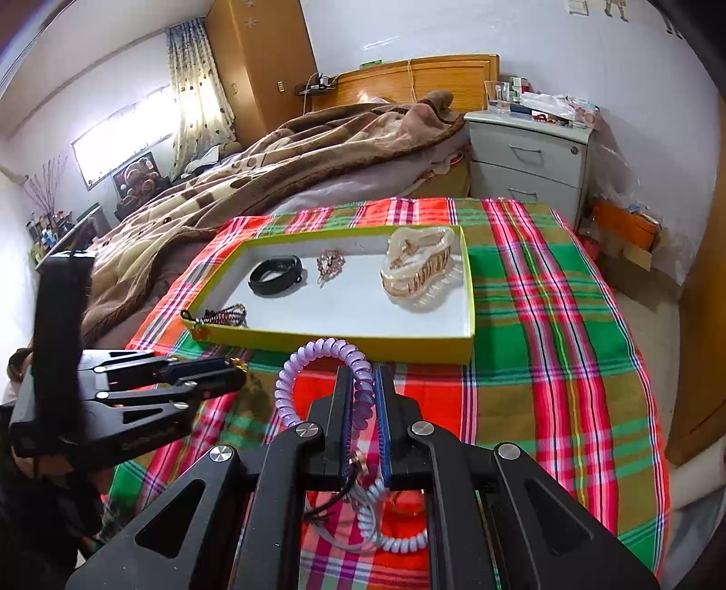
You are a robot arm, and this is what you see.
Q: How much distance separates the camera from the surface at (471, 219), in centimeters? Number only.
A: 33.7
Q: Please compute the straight-line distance between the surface at (245, 94) and the surface at (553, 304). Measure in centimeters. Number only.
A: 232.6
Q: Camera-to-surface at (381, 489) range, in centimeters? Number only.
A: 14.0
Q: Estimate how far from the lens the surface at (131, 317) is. Measure in centimeters. Number only.
A: 44.8
Q: Which is nearer to us in this shot, the surface at (316, 115) or the surface at (414, 532)?
A: surface at (414, 532)
Q: I want to know how far the surface at (245, 94) is from the camera. Measure in centimeters. Number only.
A: 153.6
Q: How distant is the surface at (131, 317) from the surface at (471, 219), in centimeters? Number only.
A: 66.3
Q: Could you estimate how far the surface at (553, 304) is from the camera, in centimeters? Number only.
A: 21.2
